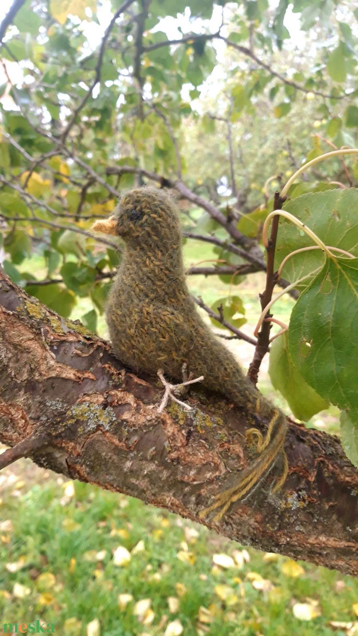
Query: Longest side of the thin twig at pixel [266, 296] — how long?
Result: 3.3 in
